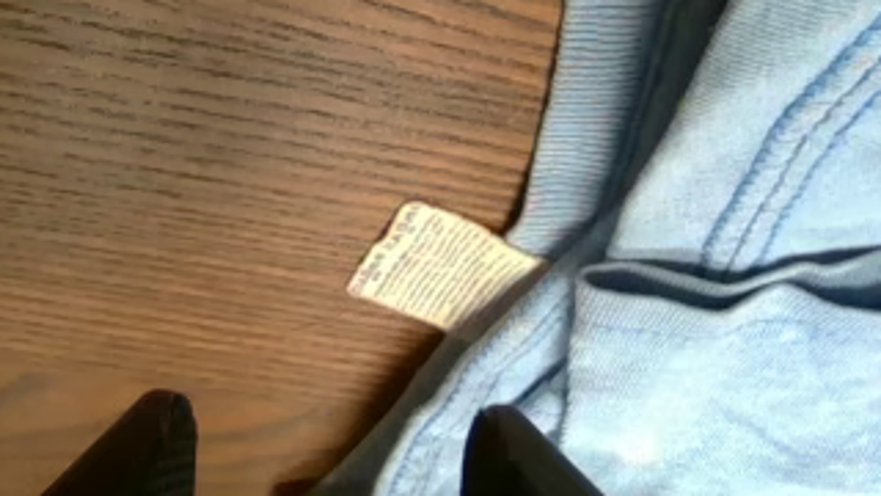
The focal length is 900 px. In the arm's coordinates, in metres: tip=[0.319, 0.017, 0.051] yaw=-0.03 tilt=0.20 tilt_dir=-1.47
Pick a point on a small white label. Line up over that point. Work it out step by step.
Small white label: pixel (439, 265)
Where the gripper would land: (322, 103)
Error right in the picture ≈ 0.021 m
Error up in the picture ≈ -0.038 m
Picture right, in the arm's axes = (cos(yaw), sin(yaw)) = (cos(-0.03), sin(-0.03)) = (1.000, -0.030)
Picture up, in the arm's axes = (-sin(yaw), cos(yaw)) = (0.030, 1.000)
Move = error right × picture right + error up × picture up = 0.021 × (1.000, -0.030) + (-0.038) × (0.030, 1.000) = (0.020, -0.039) m
Target = tip + move = (0.319, 0.017) + (0.020, -0.039) = (0.339, -0.022) m
Distance to move = √(0.020² + (-0.039)²) = 0.044 m
Lined up to begin with (within 0.02 m)? 0.044 ≥ 0.02, so no
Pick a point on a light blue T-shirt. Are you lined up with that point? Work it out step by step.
Light blue T-shirt: pixel (849, 343)
Where the gripper would land: (322, 103)
Error right in the picture ≈ 0.094 m
Error up in the picture ≈ -0.043 m
Picture right, in the arm's axes = (cos(yaw), sin(yaw)) = (cos(-0.03), sin(-0.03)) = (1.000, -0.030)
Picture up, in the arm's axes = (-sin(yaw), cos(yaw)) = (0.030, 1.000)
Move = error right × picture right + error up × picture up = 0.094 × (1.000, -0.030) + (-0.043) × (0.030, 1.000) = (0.093, -0.046) m
Target = tip + move = (0.319, 0.017) + (0.093, -0.046) = (0.412, -0.029) m
Distance to move = √(0.093² + (-0.046)²) = 0.104 m
Lined up (within 0.02 m)? 0.104 ≥ 0.02, so no
